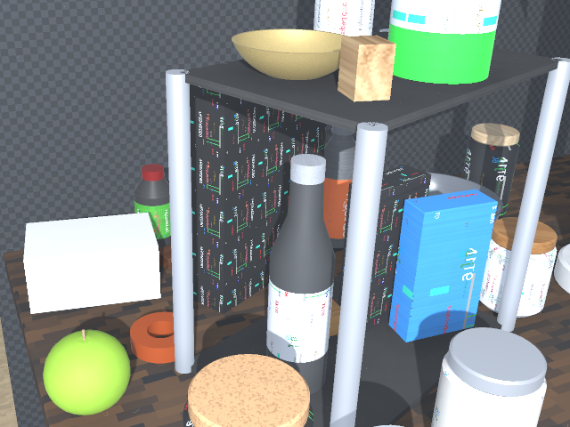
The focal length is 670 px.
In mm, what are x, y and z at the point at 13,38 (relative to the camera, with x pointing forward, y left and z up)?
(1004, 410, 265)

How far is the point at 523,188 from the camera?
1.18 m

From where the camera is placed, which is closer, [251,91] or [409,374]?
[251,91]

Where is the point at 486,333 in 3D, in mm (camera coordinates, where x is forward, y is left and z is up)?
(576, -169, -101)

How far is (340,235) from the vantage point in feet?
3.08

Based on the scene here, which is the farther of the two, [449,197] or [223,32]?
[223,32]

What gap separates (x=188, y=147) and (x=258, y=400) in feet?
0.80

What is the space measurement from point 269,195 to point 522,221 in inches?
10.96

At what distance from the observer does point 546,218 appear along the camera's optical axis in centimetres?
106.7

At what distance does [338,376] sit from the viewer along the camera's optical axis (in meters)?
0.52

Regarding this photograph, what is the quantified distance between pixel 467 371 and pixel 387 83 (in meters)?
0.23

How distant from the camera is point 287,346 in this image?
628mm

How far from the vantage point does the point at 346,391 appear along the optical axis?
0.53 metres

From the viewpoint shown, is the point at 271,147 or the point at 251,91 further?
the point at 271,147

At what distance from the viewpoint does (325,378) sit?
0.68m

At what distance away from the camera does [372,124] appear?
447 millimetres

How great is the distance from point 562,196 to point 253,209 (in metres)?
0.63

